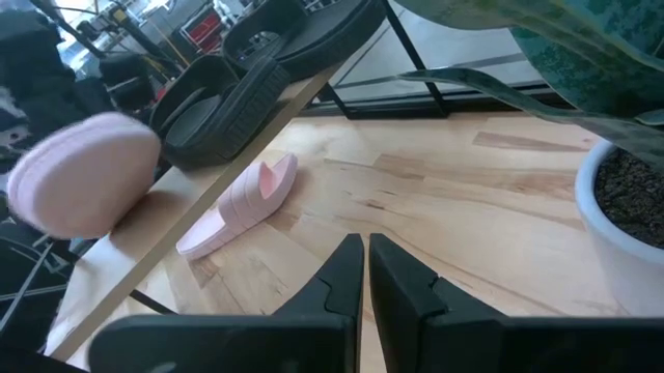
Quick one: depth of pixel 83,24? (in mm)
Answer: 1085 millimeters
Quick one: depth of pixel 77,134? (in mm)
Answer: 256 millimeters
Quick one: depth of pixel 192,198? (in mm)
Answer: 279 millimeters
Quick one: depth of pixel 4,165? (in mm)
Answer: 313 millimeters
Quick one: depth of pixel 279,204? (in mm)
Answer: 499 millimeters
Quick one: depth of pixel 271,29? (in mm)
Answer: 392 millimeters
Give me the range from the camera to pixel 474,223. (in mm)
Answer: 278 millimeters
